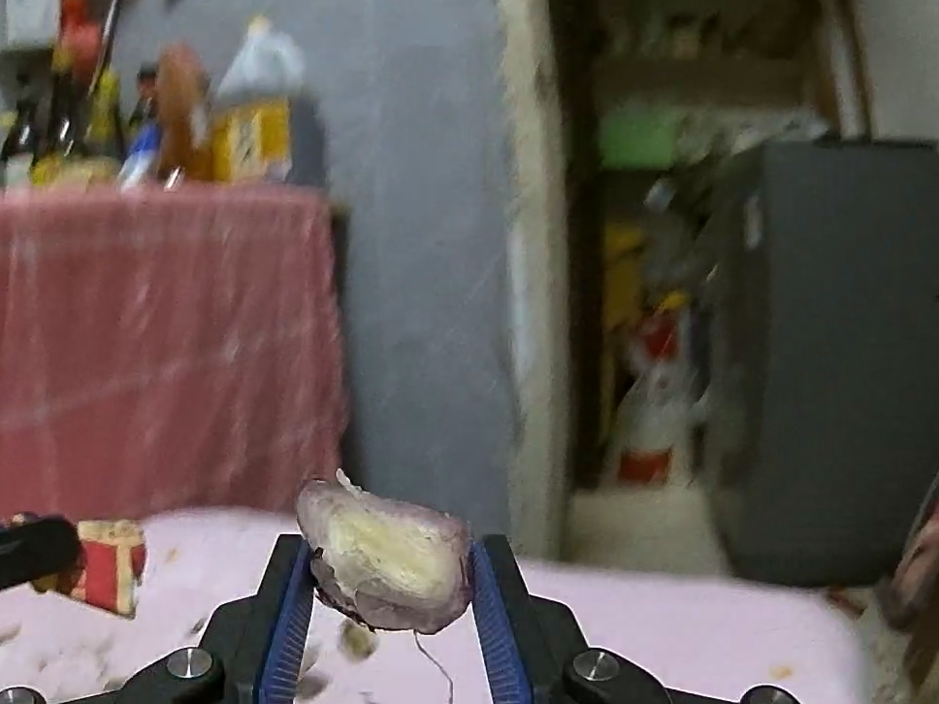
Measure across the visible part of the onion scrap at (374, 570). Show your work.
Physical size ≈ 2.6 cm
Endpoints: (355, 619), (402, 502)
Apparent size = sqrt((402 - 355)^2 + (619 - 502)^2) = 126 px
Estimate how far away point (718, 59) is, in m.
1.439
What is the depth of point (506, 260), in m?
0.667
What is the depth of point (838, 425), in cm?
82.5
